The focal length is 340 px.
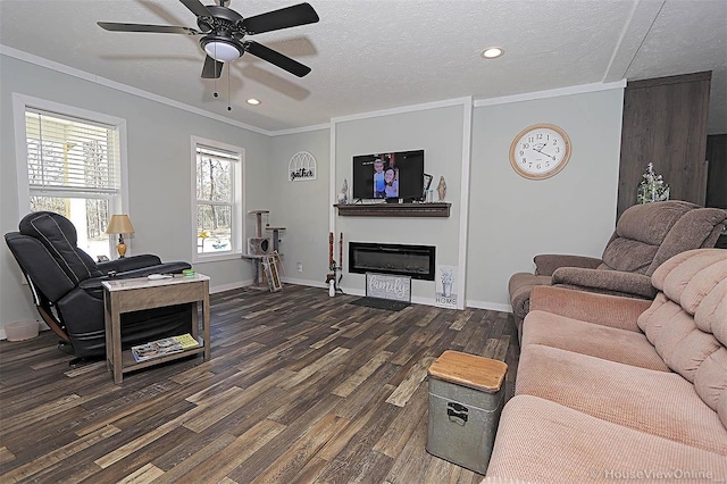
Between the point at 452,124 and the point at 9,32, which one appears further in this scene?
the point at 452,124

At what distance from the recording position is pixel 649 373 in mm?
1358

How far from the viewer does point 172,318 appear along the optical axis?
272 centimetres

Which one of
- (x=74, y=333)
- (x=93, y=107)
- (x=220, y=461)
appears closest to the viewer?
(x=220, y=461)

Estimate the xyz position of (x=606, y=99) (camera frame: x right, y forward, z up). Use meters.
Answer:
(2.56, 3.54, 1.50)

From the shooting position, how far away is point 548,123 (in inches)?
150

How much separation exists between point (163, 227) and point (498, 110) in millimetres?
4359

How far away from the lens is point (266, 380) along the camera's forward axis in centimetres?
232

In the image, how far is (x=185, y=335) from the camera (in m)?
2.65

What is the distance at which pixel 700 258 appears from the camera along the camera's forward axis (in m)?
1.63

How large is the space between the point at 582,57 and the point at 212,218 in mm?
4778

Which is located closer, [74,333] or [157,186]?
[74,333]

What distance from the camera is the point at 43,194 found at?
3221 mm

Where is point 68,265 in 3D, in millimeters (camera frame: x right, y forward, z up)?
(-2020, 2299, -160)

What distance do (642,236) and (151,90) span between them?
5.02 metres

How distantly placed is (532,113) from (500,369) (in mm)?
3376

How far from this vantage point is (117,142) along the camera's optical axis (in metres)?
3.72

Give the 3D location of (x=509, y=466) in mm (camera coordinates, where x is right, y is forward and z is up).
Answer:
(364, 836, -559)

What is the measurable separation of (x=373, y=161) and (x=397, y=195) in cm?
60

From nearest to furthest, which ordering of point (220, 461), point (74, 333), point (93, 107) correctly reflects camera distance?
1. point (220, 461)
2. point (74, 333)
3. point (93, 107)

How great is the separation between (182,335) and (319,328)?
123 centimetres

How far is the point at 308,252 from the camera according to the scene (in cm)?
545
